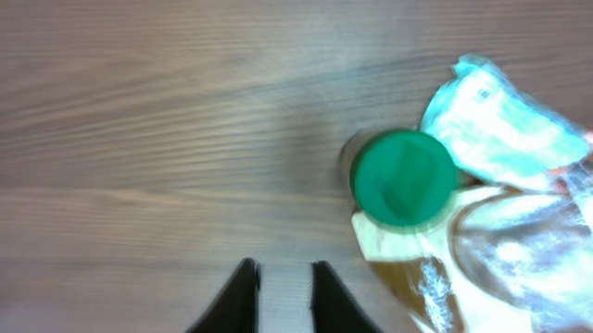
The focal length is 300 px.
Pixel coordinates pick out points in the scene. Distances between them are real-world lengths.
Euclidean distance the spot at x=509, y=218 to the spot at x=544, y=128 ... 3 in
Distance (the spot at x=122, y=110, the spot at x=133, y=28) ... 3 in
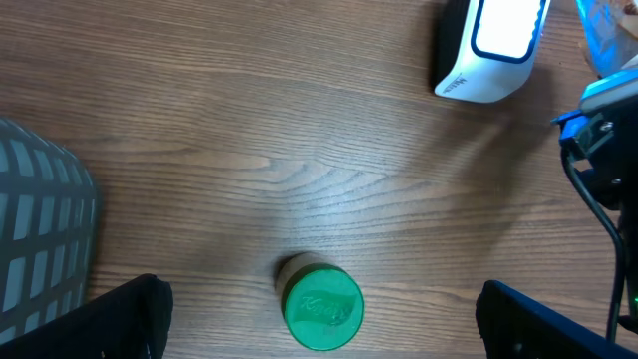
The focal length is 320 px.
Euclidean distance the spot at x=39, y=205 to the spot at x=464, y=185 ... 16 in
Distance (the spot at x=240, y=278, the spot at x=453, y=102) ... 13 in
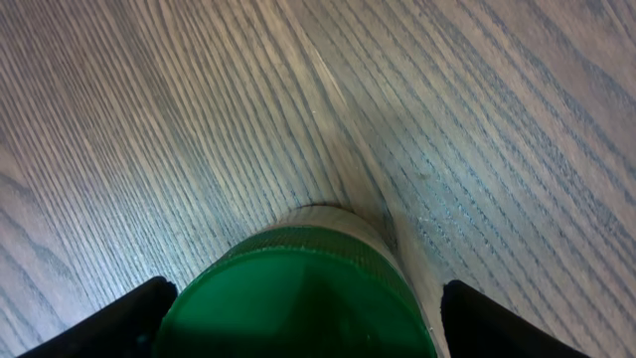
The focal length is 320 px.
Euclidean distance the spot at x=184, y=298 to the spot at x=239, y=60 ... 5 in
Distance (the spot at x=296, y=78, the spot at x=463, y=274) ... 5 in
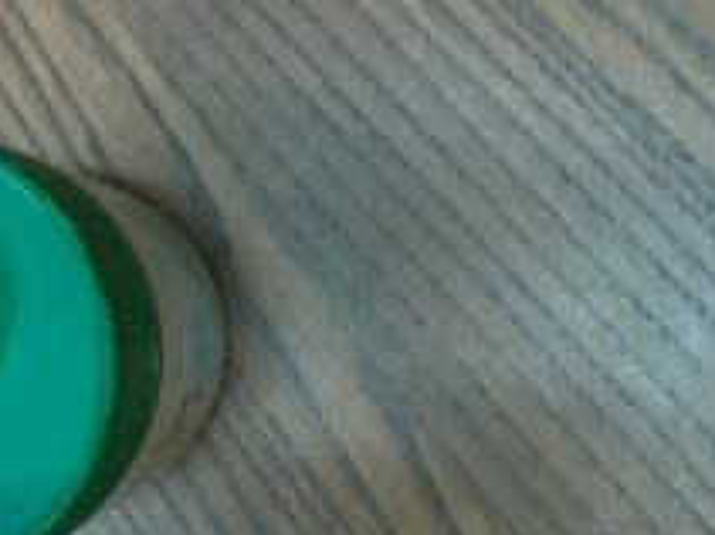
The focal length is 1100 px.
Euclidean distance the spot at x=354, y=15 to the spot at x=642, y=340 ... 4 in
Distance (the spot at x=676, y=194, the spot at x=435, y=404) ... 3 in
